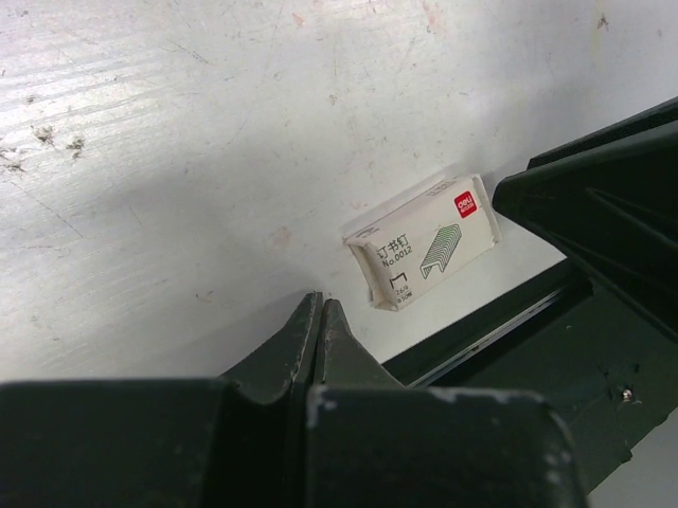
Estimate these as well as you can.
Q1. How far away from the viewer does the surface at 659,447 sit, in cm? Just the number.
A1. 29.4

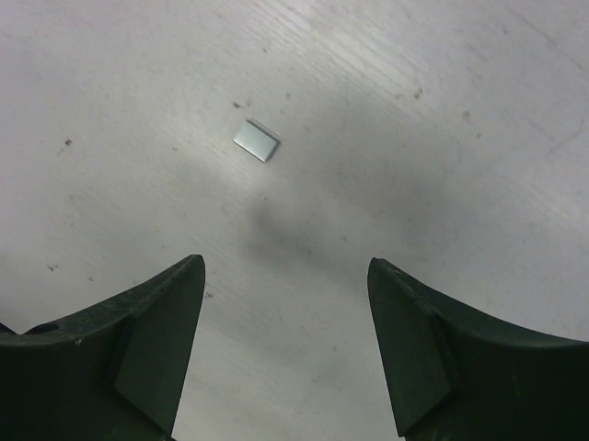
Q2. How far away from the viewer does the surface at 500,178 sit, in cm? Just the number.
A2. 16.9

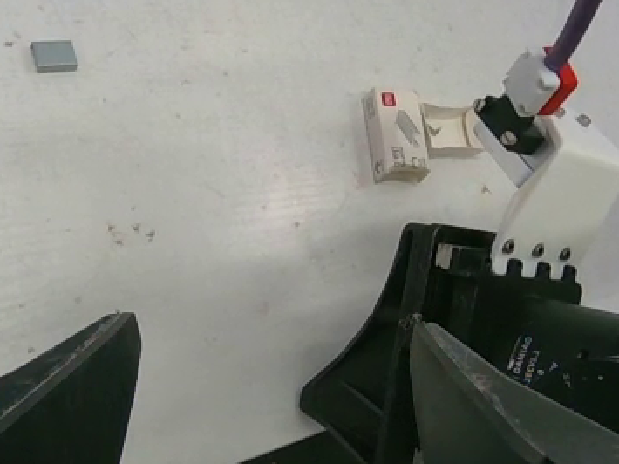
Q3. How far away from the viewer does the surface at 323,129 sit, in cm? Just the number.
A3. 39.2

